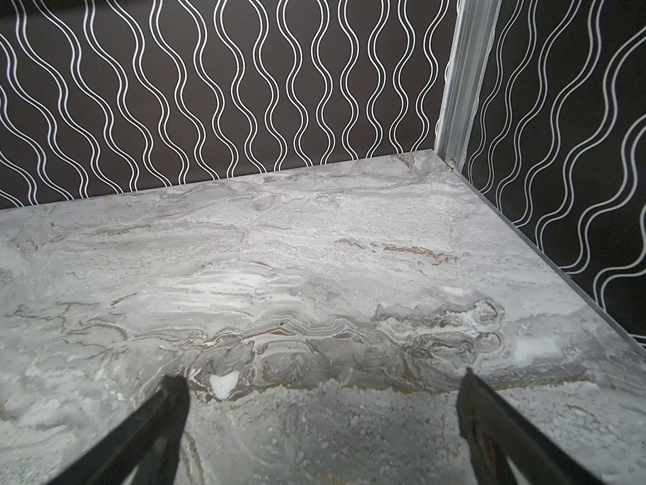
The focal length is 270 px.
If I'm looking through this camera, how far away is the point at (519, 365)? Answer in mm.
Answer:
The camera is 185mm from the point at (519, 365).
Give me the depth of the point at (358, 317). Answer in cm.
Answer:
That's 22.4cm.
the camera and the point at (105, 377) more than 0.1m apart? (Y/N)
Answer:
Y
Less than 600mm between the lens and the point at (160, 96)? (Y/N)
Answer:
Y
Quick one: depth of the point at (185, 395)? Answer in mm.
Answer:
It's about 95mm away.
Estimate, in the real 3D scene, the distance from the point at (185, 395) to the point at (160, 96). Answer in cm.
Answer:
About 43.5cm, straight-line.
